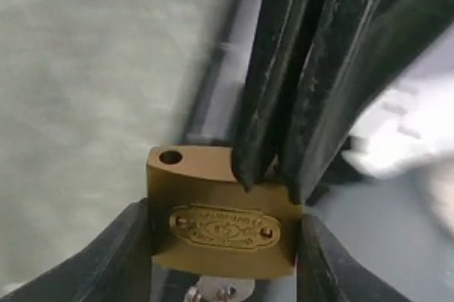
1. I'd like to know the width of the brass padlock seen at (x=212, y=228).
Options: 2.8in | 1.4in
1.4in
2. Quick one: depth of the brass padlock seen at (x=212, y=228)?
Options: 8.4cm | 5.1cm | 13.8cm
13.8cm
